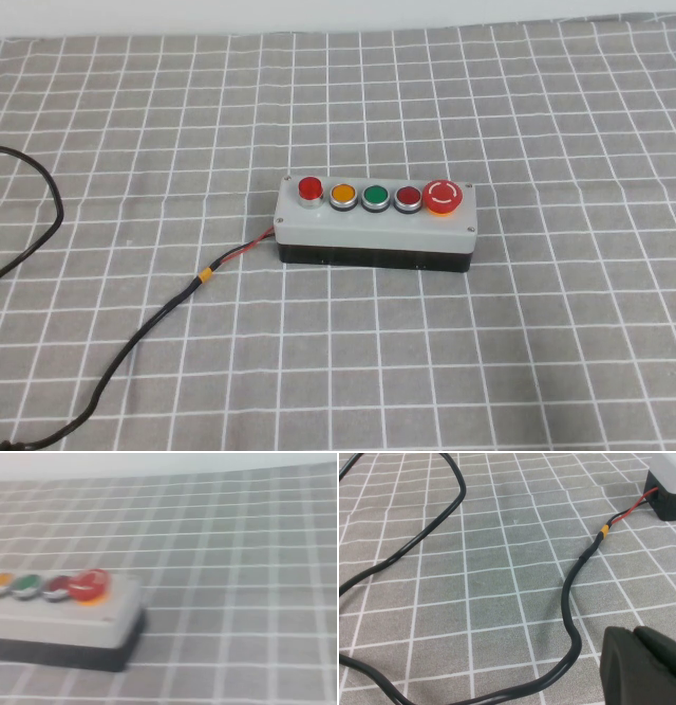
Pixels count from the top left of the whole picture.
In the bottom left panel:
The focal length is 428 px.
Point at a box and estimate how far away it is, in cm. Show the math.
Location: (64, 623)
Edges: (65, 666), (66, 575)
Apparent span = √((66 - 65)² + (666 - 575)²) = 91 px
Physical span ≈ 8.4 cm
Distance from the camera = focal length × physical span / apparent span = 428 × 8.4 / 91 = 39.5 cm
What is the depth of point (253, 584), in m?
0.459
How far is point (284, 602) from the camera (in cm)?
43.3
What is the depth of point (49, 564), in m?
0.543
